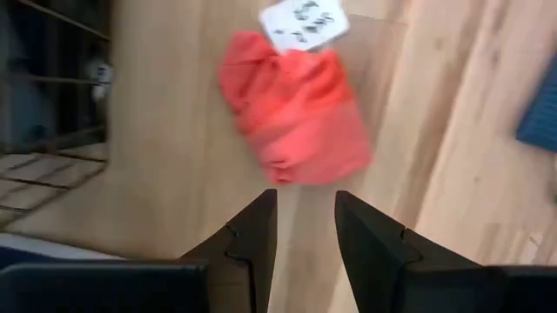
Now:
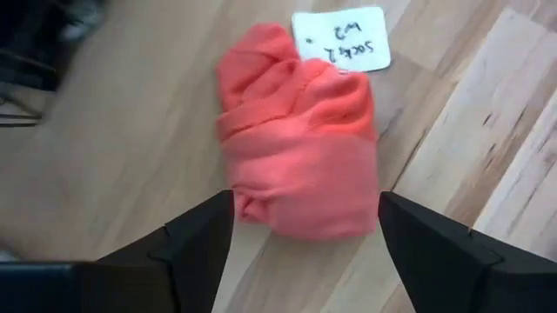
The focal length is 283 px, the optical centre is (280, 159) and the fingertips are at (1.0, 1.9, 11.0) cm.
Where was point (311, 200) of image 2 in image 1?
[321, 157]
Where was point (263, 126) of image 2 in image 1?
[269, 118]
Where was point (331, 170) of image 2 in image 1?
[329, 132]
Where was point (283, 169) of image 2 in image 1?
[294, 143]
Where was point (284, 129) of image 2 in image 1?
[285, 115]
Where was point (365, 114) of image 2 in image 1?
[340, 82]
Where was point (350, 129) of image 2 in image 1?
[332, 97]
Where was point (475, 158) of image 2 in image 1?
[436, 78]
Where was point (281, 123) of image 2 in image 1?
[281, 111]
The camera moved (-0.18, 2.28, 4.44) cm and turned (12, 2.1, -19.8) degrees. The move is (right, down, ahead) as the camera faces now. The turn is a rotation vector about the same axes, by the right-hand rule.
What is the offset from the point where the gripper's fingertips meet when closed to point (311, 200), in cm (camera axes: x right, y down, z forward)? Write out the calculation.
Same point in image 1: (321, 157)
Lens distortion: small
With the camera's turn undone = (321, 157) rotated by (-12, -2.1, 19.8) degrees = (299, 228)
Disparity in y = 228 - 200 = 28 px
Pixels from centre = 228 - 159 = 69 px
Depth = (focal length × move down - pixels from centre × move ahead) / disparity = (283 × 2.28 - 69 × 4.44) / 28 = (645.24 - 306.36) / 28 = 338.88 / 28 = 12.1 cm
Right of the camera = (x - centre x) × depth / focal length = (311 - 280) × 12.1 / 283 = 1.3 cm
Down from the camera = (y - centre y) × depth / focal length = (200 - 159) × 12.1 / 283 = 1.8 cm
Offset = (right, down, depth) - fingertips = (1.3, 1.8, 12.1) - (1.0, 1.9, 11.0) = (0.3, -0.1, 1.1) cm
If I closed now, would that point be between the fingertips? maybe
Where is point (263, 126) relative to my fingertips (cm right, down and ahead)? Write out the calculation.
Same point in image 1: (269, 118)
Lens distortion: small
With the camera's turn undone = (269, 118) rotated by (-12, -2.1, 19.8) degrees = (263, 173)
Disparity in y = 173 - 126 = 47 px
Pixels from centre = 173 - 159 = 14 px
Depth = (focal length × move down - pixels from centre × move ahead) / disparity = (283 × 2.28 - 14 × 4.44) / 47 = (645.24 - 62.16) / 47 = 583.08 / 47 = 12.4 cm
Right of the camera = (x - centre x) × depth / focal length = (263 - 280) × 12.4 / 283 = -0.7 cm
Down from the camera = (y - centre y) × depth / focal length = (126 - 159) × 12.4 / 283 = -1.4 cm
Offset = (right, down, depth) - fingertips = (-0.7, -1.4, 12.4) - (1.0, 1.9, 11.0) = (-1.7, -3.3, 1.4) cm
If I closed now, would that point be between the fingertips? no
